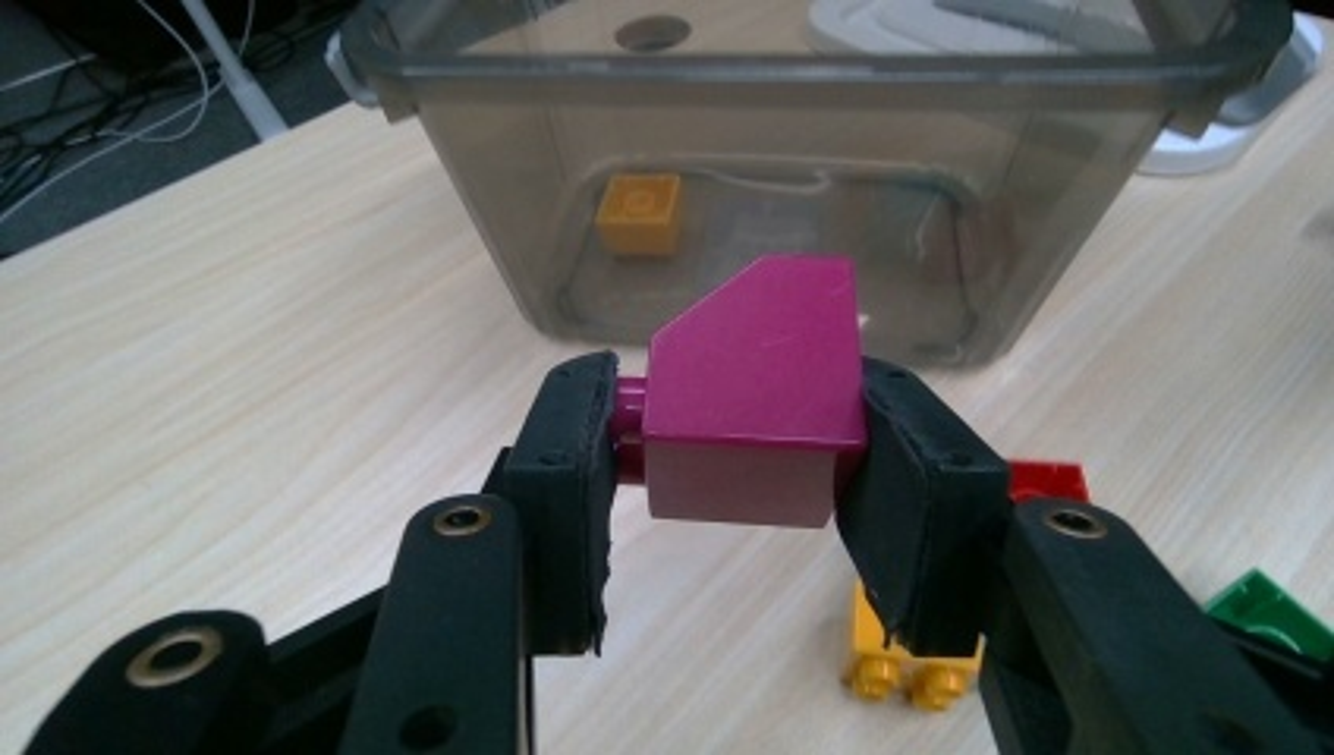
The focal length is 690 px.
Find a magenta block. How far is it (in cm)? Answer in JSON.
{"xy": [753, 385], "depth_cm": 9.1}
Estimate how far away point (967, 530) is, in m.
0.072
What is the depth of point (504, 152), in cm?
19.9
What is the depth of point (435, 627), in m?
0.055
